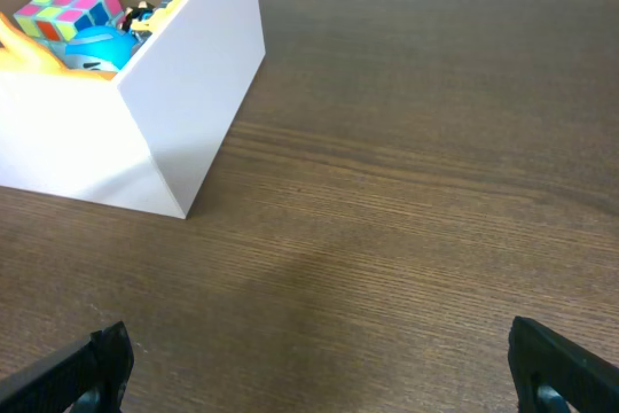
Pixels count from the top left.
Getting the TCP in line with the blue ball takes 15.2 cm to the left and 6.5 cm up.
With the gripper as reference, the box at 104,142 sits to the left.
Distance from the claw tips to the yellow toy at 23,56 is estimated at 26.3 cm.
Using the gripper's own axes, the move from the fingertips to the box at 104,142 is 10.9 cm to the left, 2.0 cm up and 11.8 cm forward.
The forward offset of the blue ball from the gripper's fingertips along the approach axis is 21.6 cm.
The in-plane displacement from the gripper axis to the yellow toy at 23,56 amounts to 18.3 cm to the left and 6.0 cm up.
